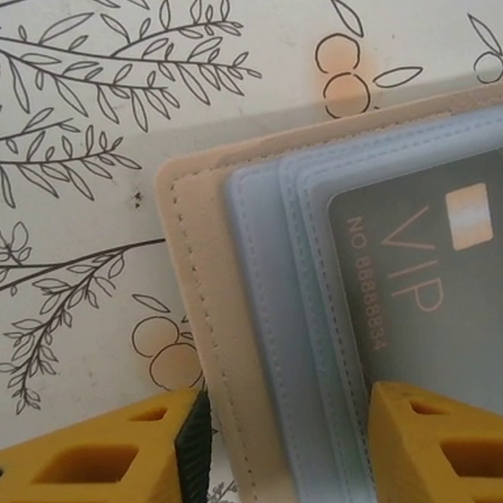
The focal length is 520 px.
fingertip offset to the grey VIP card near [456, 285] = right by 1.3 inches / up by 0.7 inches / forward by 0.6 inches
